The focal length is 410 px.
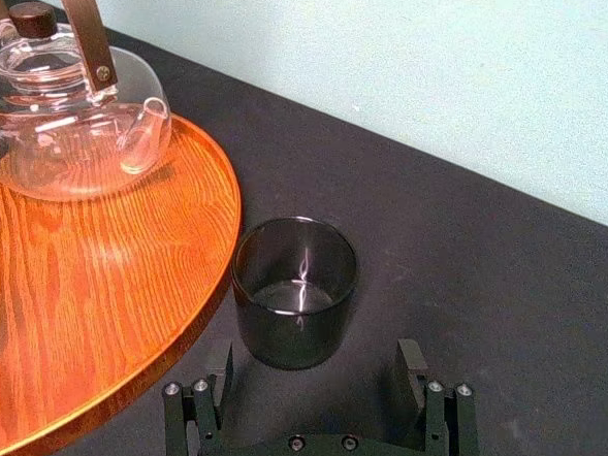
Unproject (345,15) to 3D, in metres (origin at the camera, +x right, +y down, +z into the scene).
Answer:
(0.036, -0.185, 0.354)

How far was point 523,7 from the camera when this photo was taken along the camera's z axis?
276mm

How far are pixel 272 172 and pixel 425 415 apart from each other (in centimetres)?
24.5

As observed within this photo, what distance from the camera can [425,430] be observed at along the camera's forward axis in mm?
141

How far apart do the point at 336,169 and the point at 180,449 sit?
265 millimetres

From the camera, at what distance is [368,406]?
213 mm

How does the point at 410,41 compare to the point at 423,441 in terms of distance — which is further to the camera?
the point at 410,41

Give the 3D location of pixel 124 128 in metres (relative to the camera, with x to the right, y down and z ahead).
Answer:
(-0.124, -0.069, 0.279)

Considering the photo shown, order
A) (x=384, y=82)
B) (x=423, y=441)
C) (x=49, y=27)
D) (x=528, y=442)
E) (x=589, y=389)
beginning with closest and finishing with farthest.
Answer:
1. (x=423, y=441)
2. (x=528, y=442)
3. (x=589, y=389)
4. (x=49, y=27)
5. (x=384, y=82)

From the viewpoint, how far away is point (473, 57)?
1.028 feet

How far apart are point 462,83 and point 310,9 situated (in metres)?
0.153

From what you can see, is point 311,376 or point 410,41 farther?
point 410,41

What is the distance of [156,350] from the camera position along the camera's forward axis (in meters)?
0.213

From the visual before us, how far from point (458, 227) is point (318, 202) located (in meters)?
0.110

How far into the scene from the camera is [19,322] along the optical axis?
0.778ft

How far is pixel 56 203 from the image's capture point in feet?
1.017

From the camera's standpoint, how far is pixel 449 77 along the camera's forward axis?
333 millimetres

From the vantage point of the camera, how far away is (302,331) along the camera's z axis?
0.652 feet

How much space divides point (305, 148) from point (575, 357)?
0.852 ft

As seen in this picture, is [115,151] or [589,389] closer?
[589,389]

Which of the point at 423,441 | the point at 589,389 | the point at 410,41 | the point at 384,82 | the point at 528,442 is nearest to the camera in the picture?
the point at 423,441

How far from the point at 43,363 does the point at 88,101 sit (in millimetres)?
166

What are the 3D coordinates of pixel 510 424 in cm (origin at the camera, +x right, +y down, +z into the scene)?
(10.7, 10.2, 20.9)
